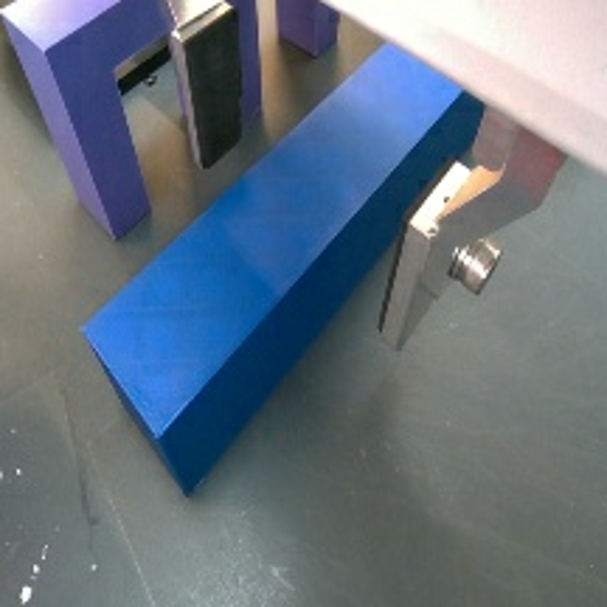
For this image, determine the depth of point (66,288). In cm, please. The depth is 17.5 cm.
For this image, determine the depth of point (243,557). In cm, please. Close to 13.1 cm.
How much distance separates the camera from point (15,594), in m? 0.124 m from the camera.
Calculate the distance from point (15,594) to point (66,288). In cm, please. 8.7 cm or so.
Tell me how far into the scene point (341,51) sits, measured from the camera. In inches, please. Approximately 9.8 in.
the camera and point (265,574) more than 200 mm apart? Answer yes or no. no
